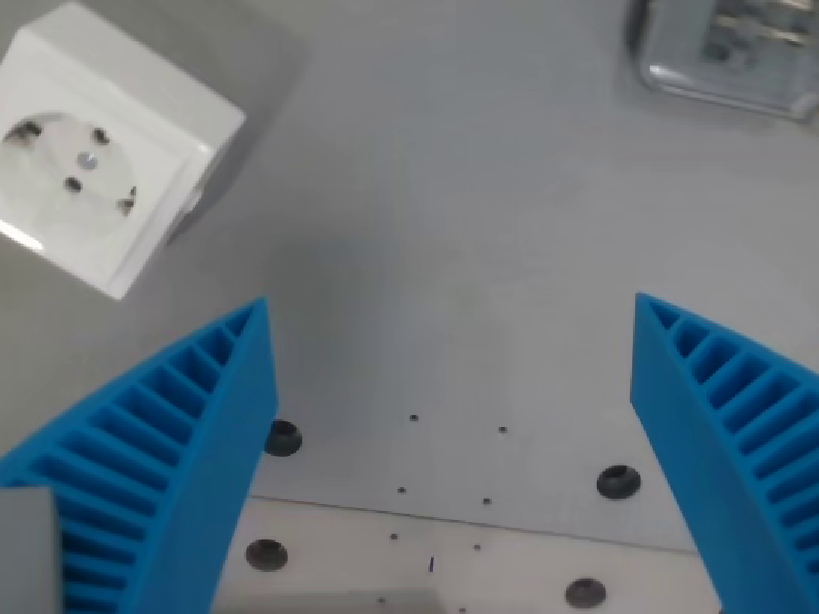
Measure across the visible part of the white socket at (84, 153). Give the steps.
True size ≈ 7.2 cm
Endpoints: (27, 247), (148, 50)
Size in the image = √((148 - 27)² + (247 - 50)²) = 231 px
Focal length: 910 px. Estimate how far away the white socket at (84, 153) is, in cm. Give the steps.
Depth = focal length × true size / size in the image = 910 × 7.2 / 231 = 28.4 cm
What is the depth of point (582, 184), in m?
0.318
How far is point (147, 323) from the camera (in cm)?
34.1
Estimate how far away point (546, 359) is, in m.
0.350
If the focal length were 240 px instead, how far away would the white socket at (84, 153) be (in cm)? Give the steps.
Depth = focal length × true size / size in the image = 240 × 7.2 / 231 = 7.5 cm
